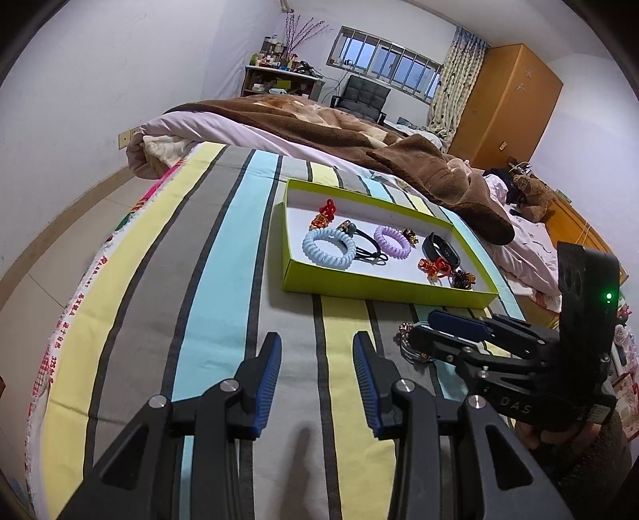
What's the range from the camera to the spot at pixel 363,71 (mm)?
1947 mm

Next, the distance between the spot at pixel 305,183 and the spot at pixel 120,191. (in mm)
1310 mm

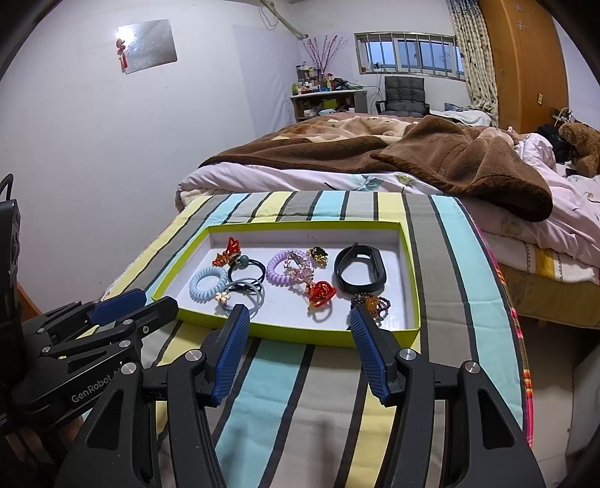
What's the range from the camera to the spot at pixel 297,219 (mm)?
364 mm

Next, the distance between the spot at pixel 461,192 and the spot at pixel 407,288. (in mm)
357 mm

